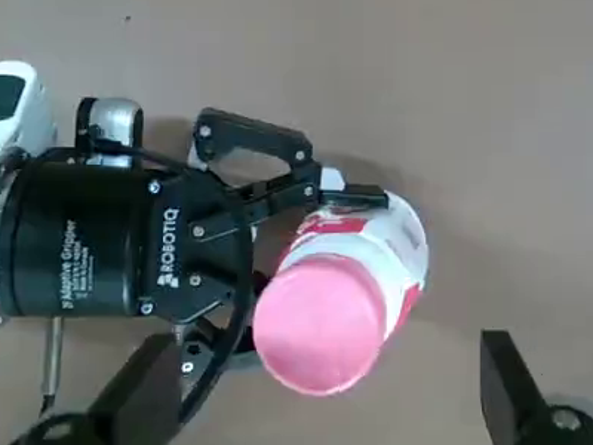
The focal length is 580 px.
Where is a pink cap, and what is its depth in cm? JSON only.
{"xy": [319, 327], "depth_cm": 18.7}
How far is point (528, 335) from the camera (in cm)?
36.3
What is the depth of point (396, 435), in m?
0.362
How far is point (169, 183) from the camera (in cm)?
25.9
